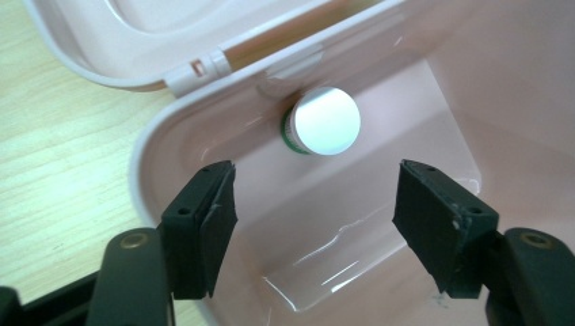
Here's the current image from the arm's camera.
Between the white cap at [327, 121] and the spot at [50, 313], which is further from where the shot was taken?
The white cap at [327, 121] is deeper.
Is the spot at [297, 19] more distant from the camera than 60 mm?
yes
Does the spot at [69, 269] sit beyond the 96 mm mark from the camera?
yes
